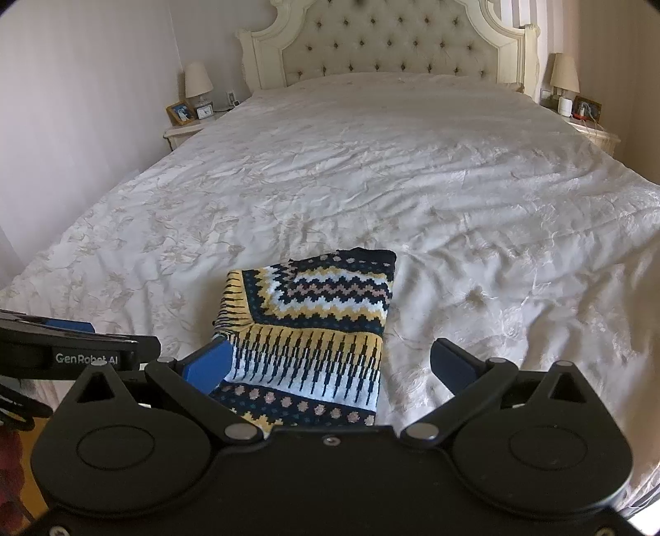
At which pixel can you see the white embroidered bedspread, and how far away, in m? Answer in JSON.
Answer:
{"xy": [454, 206], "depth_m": 0.565}

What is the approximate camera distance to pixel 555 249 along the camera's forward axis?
424mm

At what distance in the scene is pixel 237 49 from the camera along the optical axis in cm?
155.5

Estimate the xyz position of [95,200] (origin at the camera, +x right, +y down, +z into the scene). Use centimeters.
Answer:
(-132.0, -39.4, 128.4)

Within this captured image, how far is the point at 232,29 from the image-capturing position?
4.751 feet

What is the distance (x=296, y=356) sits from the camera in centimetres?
32.6

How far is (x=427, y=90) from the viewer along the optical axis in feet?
4.072

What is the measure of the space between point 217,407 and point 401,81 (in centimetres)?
166.0

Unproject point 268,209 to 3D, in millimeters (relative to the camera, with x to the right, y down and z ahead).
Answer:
(-138, -130, 622)

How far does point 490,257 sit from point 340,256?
24.2cm

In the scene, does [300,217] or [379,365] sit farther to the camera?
[300,217]

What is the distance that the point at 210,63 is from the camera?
1635mm

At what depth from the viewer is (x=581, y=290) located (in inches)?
14.50

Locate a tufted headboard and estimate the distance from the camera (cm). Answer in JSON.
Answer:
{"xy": [392, 45], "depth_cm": 139.2}

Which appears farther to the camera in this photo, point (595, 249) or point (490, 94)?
point (490, 94)

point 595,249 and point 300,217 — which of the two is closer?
point 595,249

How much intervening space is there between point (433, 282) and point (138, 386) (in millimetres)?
404

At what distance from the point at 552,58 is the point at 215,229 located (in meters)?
2.107

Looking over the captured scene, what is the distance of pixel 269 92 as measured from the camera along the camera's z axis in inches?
62.07
